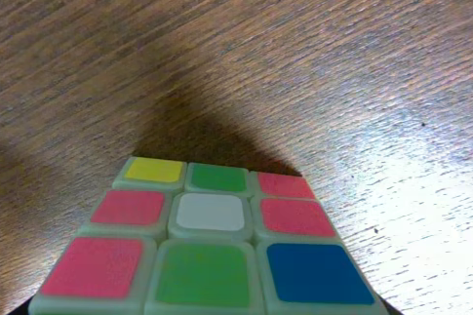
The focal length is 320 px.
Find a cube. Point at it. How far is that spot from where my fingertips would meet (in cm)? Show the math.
Where the fingertips would meet: pixel (196, 263), depth ≈ 9.5 cm
Cube: pixel (205, 286), depth ≈ 5.3 cm
Forward = object depth − fingertip depth = 5.3 − 9.5 = -4.2 cm
Right of the fingertips ≈ 0.2 cm
Down from the fingertips ≈ -1.2 cm
Total distance = √(forward² + right² + down²) = √((-4.2)² + 0.2² + (-1.2)²) = 4.4 cm
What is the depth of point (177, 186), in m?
0.082
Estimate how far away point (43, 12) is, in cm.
8.7
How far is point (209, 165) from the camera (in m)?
0.098
